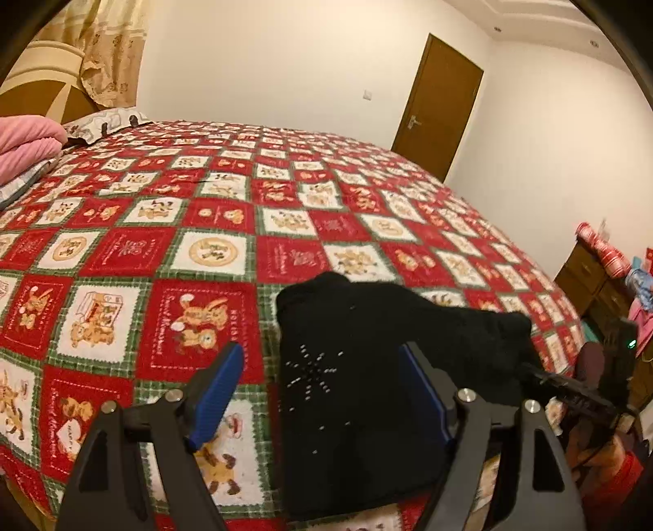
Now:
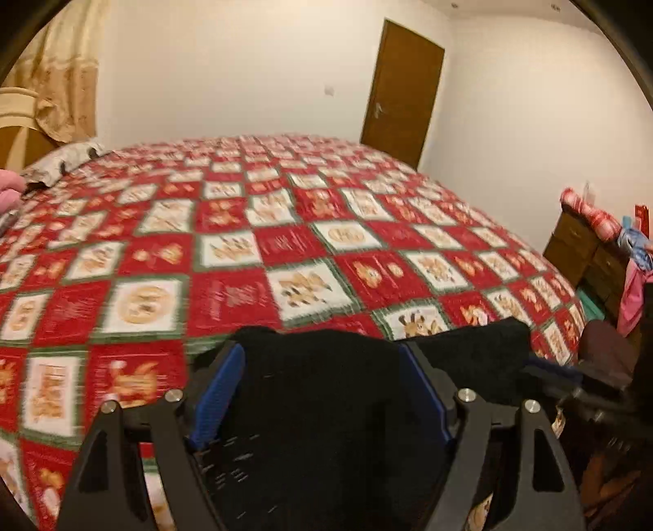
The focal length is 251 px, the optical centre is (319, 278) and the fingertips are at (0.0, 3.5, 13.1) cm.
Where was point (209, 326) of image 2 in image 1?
[276, 277]
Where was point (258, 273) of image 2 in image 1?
[315, 243]
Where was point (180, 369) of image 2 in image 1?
[252, 307]
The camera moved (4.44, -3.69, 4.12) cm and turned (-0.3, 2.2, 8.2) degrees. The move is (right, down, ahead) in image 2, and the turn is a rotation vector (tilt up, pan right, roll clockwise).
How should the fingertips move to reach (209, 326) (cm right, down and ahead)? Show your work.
In image 1: (276, 277)
Lens distortion: too large to triangulate
Estimated depth ≈ 19.7 cm
Right of the camera ≈ -9.4 cm
Down from the camera ≈ 4.1 cm
From the fingertips = (right, down, depth) - fingertips = (-9.4, 4.1, 19.7) - (0.0, 3.5, 13.1) = (-9.4, 0.6, 6.6) cm
Between the fingers? no
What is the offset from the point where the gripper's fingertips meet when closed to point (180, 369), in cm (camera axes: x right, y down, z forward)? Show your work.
In image 1: (252, 307)
Lens distortion: too large to triangulate
Estimated depth ≈ 15.9 cm
Right of the camera ≈ -10.5 cm
Down from the camera ≈ 6.8 cm
From the fingertips = (right, down, depth) - fingertips = (-10.5, 6.8, 15.9) - (0.0, 3.5, 13.1) = (-10.5, 3.3, 2.8) cm
Between the fingers? no
